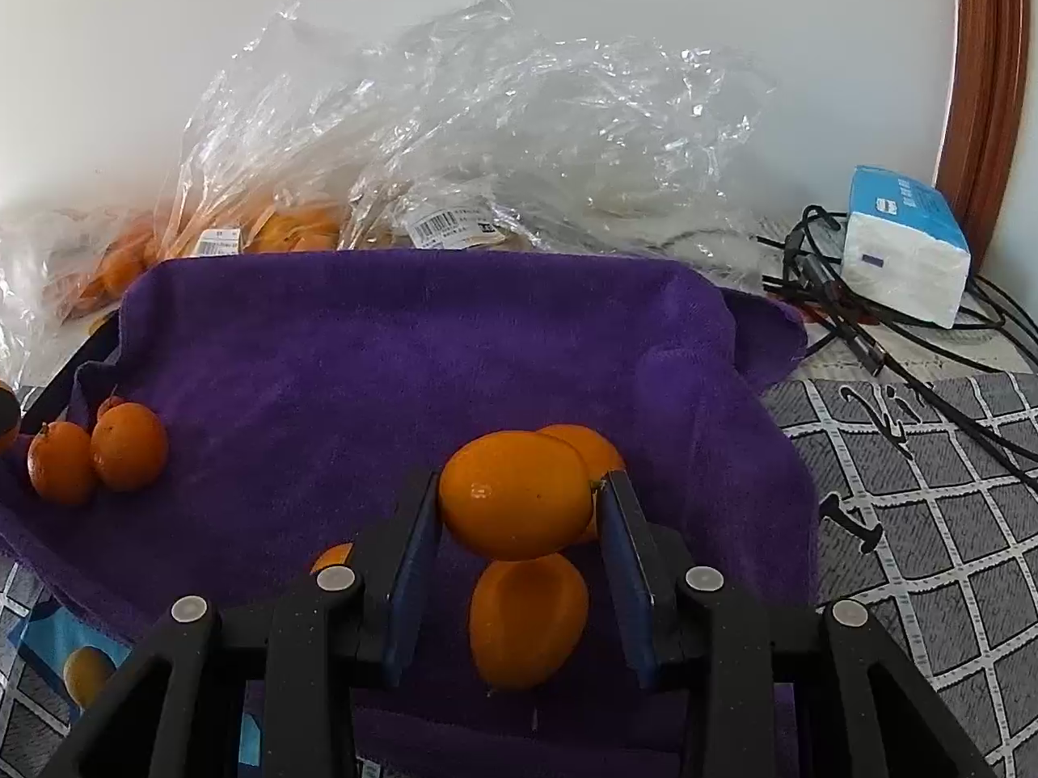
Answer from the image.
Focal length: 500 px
1. Should someone behind the camera, looking the same way, grab the purple towel at (301, 381) with their left or right hand to avoid reaching across their body?
Left.
2. If you faced the camera, which of your ears, left or right, would be nearer to the purple towel at (301, 381)?
Right.
